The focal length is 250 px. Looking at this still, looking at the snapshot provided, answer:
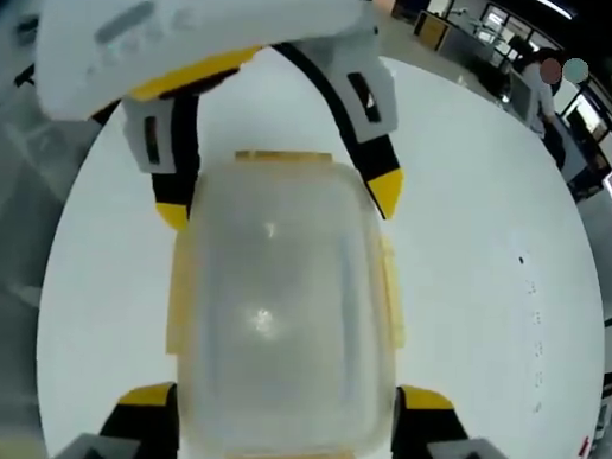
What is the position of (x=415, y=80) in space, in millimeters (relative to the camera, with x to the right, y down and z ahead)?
(238, -328, 427)

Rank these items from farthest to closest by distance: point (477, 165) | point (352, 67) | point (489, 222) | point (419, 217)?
point (477, 165) → point (489, 222) → point (419, 217) → point (352, 67)

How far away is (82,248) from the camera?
17.5 cm

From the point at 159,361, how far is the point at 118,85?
18.5 cm

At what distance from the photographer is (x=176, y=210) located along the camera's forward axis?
0.13 meters

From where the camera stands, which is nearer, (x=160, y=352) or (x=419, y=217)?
(x=160, y=352)

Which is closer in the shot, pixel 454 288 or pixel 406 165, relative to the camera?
pixel 454 288

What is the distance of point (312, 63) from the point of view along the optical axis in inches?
3.27

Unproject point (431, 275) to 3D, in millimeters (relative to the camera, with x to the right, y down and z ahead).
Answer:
(119, 40, 212)

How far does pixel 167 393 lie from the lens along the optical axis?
7.3cm

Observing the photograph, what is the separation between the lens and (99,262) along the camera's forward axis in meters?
0.17

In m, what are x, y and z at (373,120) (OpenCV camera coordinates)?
(0.030, -0.050, 0.102)

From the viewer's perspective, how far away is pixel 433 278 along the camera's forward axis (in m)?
0.21

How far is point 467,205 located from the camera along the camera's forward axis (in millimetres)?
266

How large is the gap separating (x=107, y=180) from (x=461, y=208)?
0.42 m

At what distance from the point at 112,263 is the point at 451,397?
336 millimetres

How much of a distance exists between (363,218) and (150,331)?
18.2 centimetres

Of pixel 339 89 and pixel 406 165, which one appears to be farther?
pixel 406 165

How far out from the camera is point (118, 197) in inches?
8.12

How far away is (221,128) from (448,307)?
306 millimetres

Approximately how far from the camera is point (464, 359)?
178 mm

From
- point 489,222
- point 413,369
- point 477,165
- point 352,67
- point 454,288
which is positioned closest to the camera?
point 352,67

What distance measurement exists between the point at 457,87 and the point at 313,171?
2.006 ft
